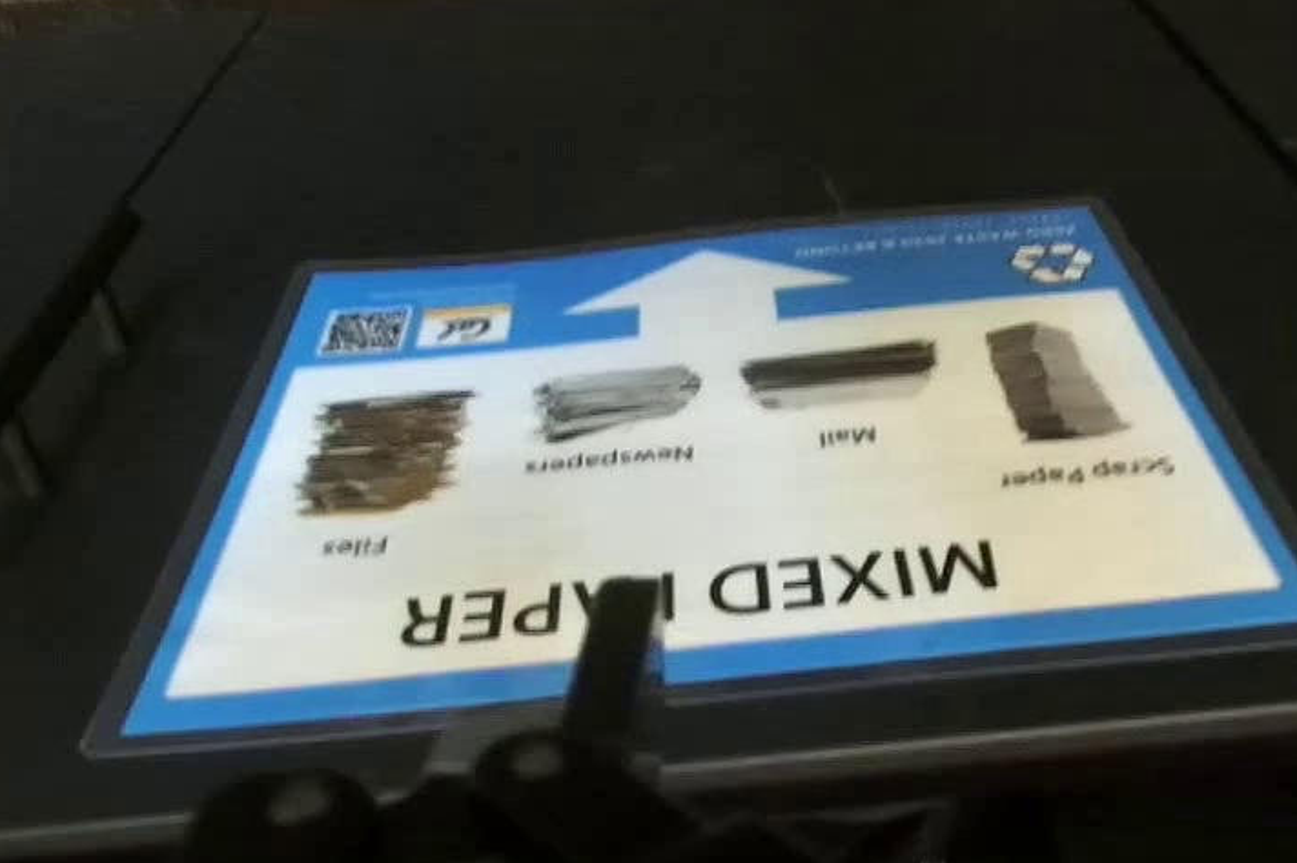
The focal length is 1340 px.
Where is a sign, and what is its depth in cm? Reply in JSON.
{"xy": [860, 421], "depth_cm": 38.4}
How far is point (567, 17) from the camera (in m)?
0.710
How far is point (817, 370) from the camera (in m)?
0.407
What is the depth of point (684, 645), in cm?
31.7
